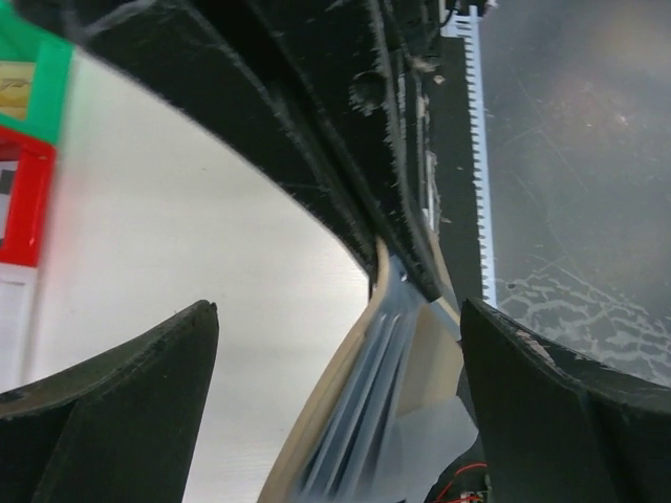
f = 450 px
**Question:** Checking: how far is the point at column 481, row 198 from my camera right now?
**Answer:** 48.7 cm

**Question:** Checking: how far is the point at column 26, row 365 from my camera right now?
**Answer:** 40.5 cm

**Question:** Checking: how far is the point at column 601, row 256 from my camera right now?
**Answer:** 48.1 cm

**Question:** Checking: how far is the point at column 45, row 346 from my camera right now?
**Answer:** 42.0 cm

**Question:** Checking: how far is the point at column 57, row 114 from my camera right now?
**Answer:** 44.8 cm

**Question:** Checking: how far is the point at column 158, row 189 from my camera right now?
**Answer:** 46.4 cm

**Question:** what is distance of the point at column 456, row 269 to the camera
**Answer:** 46.5 cm

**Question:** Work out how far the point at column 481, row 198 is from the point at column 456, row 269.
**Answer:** 8.6 cm

